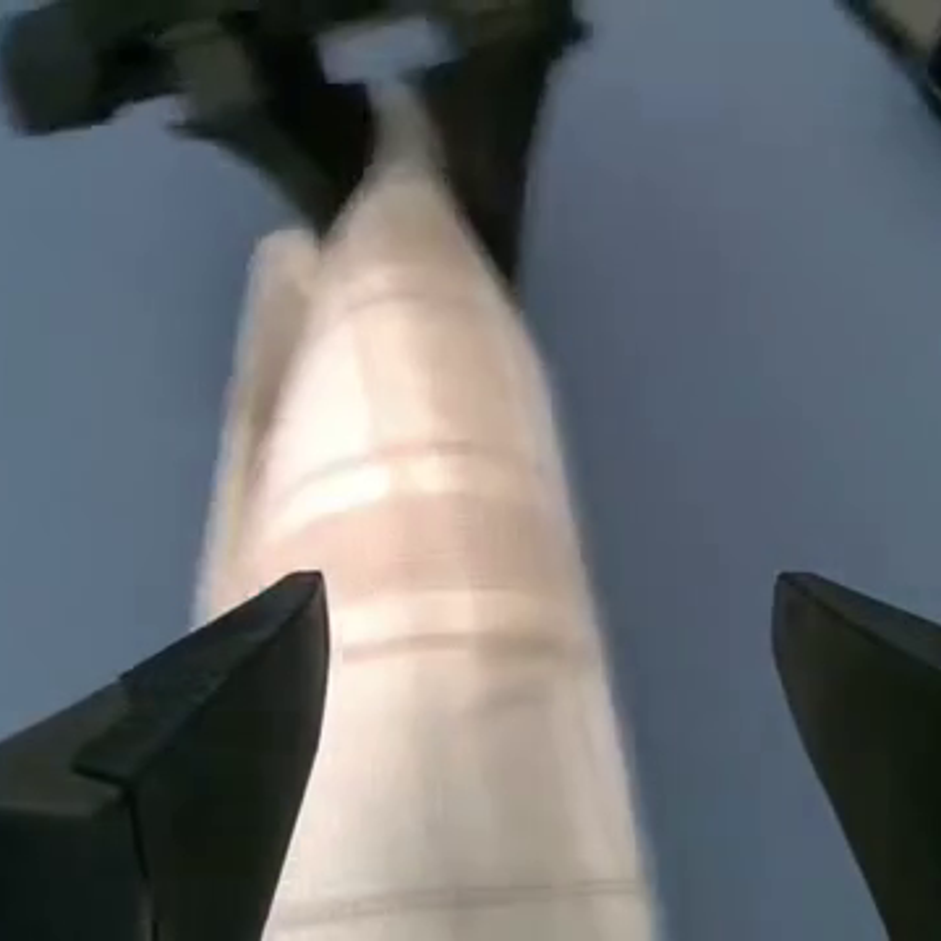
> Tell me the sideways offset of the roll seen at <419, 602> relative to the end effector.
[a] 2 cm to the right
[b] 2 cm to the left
b
